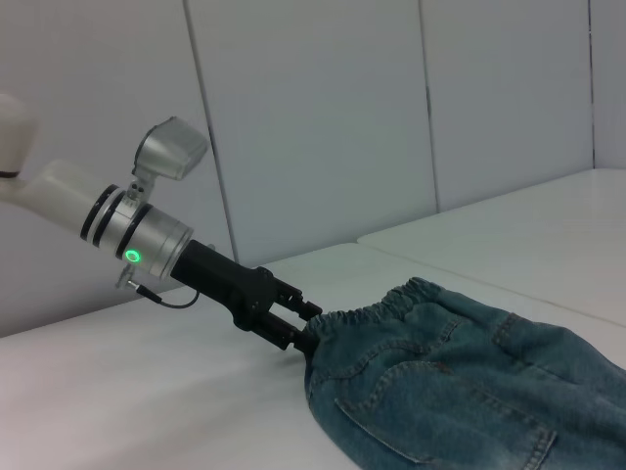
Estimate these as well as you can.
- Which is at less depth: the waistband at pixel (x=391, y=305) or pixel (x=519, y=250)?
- The nearer one is the waistband at pixel (x=391, y=305).
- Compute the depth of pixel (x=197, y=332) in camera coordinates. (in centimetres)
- Roughly 68.7cm from the viewpoint.
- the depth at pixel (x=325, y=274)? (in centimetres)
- 82.1cm.
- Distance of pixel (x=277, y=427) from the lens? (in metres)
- Depth: 0.469m.
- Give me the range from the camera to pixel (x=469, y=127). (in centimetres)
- It's 105.7cm away.
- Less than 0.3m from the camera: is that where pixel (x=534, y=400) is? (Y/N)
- N
